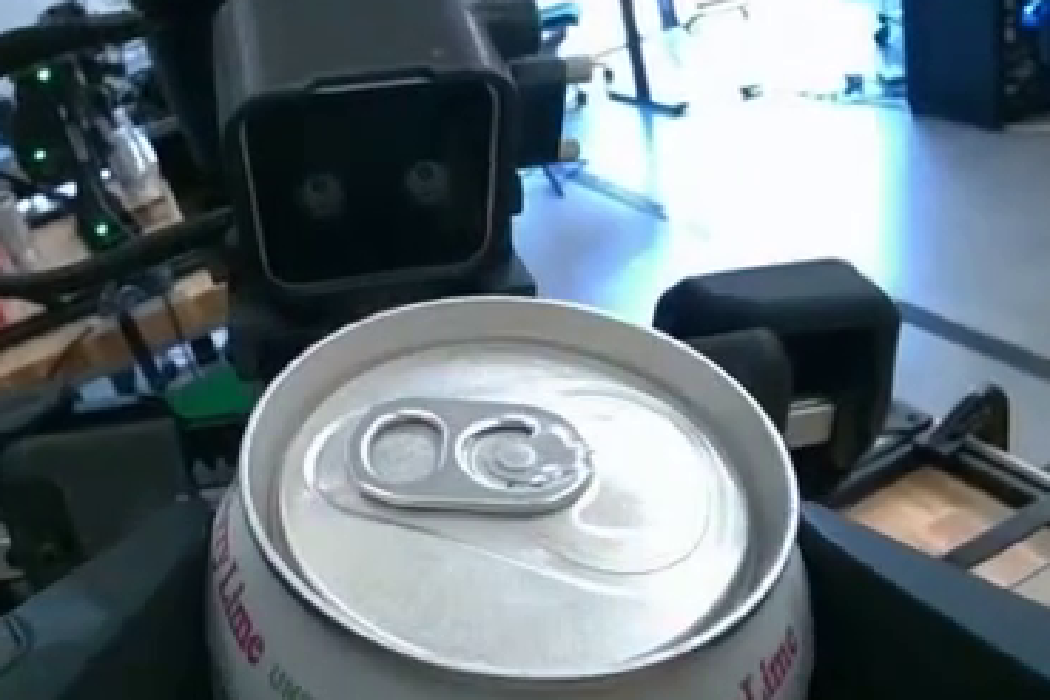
<question>Is the lid at column 519, row 505 over 2 centimeters wide?</question>
<answer>yes</answer>
<question>What should the robot do to move the lid at column 519, row 505 to where the can at column 507, row 584 is? Give the distances along the camera's left/right, up/down and forward/back. Answer in cm.</question>
<answer>0.1 centimeters left, then 0.6 centimeters down, then 0.5 centimeters back</answer>
